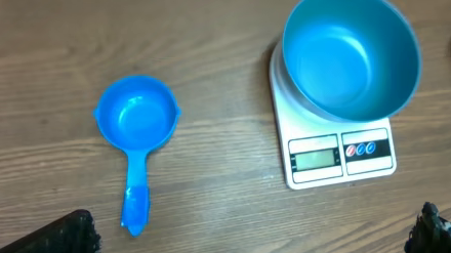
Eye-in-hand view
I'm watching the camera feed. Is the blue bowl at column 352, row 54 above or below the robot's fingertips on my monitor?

Above.

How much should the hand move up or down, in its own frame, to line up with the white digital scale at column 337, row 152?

166 millimetres down.

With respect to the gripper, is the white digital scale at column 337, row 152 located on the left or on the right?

Right.

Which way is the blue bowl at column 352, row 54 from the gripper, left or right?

Right.

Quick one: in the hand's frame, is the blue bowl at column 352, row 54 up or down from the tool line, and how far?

58 millimetres down.

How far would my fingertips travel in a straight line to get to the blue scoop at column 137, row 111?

355 millimetres.

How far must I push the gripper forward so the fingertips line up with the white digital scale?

296 millimetres.

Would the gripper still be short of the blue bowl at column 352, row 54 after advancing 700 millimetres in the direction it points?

No.

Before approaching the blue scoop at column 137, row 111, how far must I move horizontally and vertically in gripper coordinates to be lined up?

153 millimetres left and 110 millimetres down.

